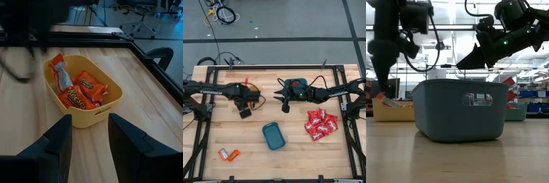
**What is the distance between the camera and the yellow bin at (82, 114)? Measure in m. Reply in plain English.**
Maybe 0.25 meters.

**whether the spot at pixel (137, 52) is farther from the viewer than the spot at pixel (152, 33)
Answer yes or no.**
No.

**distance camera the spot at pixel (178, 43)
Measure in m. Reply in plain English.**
Looks like 3.30 meters.

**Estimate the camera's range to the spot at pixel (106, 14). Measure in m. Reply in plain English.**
Approximately 3.70 meters.

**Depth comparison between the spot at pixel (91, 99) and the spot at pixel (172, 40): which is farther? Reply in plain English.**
The spot at pixel (172, 40) is the more distant one.

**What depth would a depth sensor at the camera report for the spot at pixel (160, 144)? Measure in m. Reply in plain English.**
It's about 0.07 meters away.

